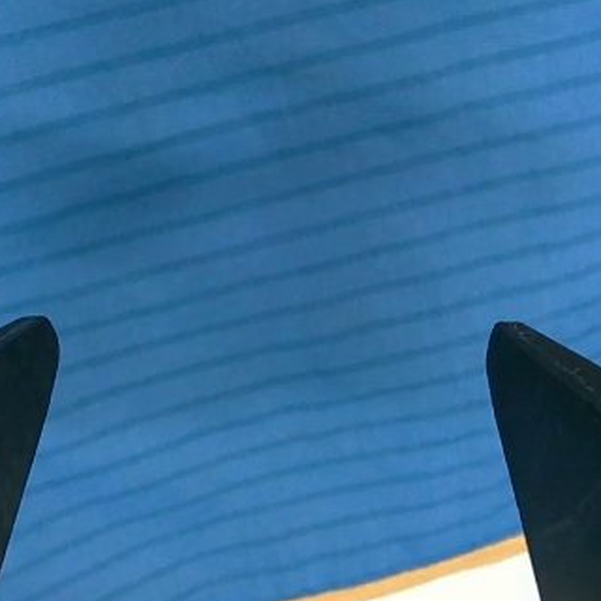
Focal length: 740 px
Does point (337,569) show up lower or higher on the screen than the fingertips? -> lower
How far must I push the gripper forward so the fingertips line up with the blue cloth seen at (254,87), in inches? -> around 2.8 inches
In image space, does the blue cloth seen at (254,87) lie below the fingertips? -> no
